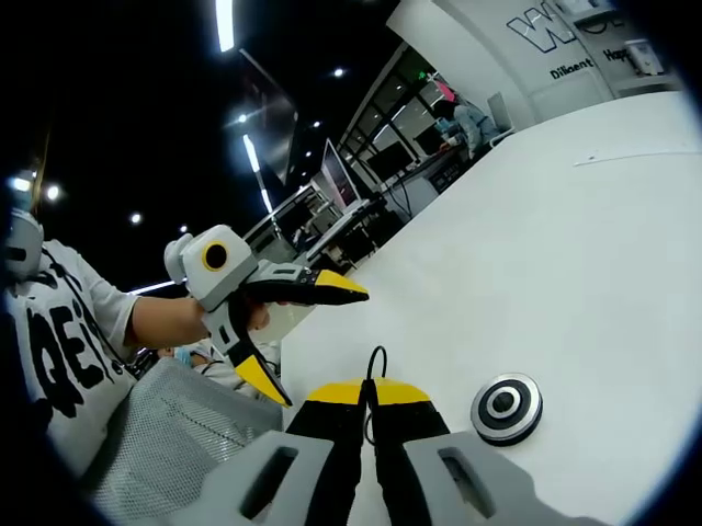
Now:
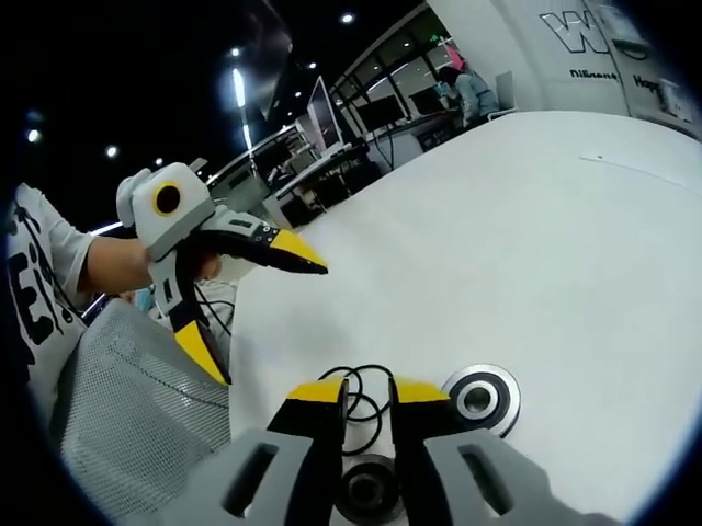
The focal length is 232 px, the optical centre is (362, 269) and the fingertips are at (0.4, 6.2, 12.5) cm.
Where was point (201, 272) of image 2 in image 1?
[251, 322]
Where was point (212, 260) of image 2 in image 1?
[259, 311]
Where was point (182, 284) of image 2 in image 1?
[237, 328]
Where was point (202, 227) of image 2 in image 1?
[248, 280]
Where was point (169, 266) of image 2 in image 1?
[222, 315]
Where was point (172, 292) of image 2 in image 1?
[229, 335]
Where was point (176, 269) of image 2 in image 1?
[229, 316]
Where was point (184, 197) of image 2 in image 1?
[230, 254]
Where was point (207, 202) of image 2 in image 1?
[251, 257]
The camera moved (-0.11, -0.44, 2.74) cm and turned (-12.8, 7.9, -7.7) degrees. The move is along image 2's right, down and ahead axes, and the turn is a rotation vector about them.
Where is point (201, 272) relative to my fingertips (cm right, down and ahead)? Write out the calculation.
Same point in image 1: (251, 322)
Lens distortion: too large to triangulate
Estimated depth ~ 19.8 cm
Right of the camera ~ -16.6 cm
Down from the camera ~ 0.3 cm
Offset = (right, down, depth) - fingertips = (-16.6, 0.3, 19.8) - (0.4, 6.2, 12.5) = (-17.0, -5.9, 7.3) cm
Would closing now pinch that exact spot? no
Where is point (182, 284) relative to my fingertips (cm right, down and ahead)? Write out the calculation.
Same point in image 1: (237, 328)
Lens distortion: too large to triangulate
Estimated depth ~ 14.2 cm
Right of the camera ~ -14.1 cm
Down from the camera ~ 1.2 cm
Offset = (right, down, depth) - fingertips = (-14.1, 1.2, 14.2) - (0.4, 6.2, 12.5) = (-14.5, -5.0, 1.7) cm
Would closing now pinch that exact spot? no
